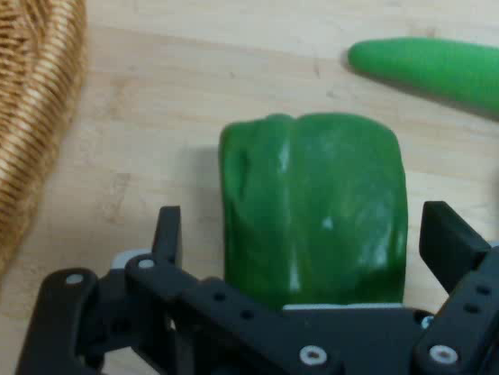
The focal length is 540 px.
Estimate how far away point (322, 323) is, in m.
0.11
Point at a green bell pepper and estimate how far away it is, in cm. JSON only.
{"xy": [313, 205], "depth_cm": 18.0}
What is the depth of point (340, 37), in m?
0.26
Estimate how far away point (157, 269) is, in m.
0.14
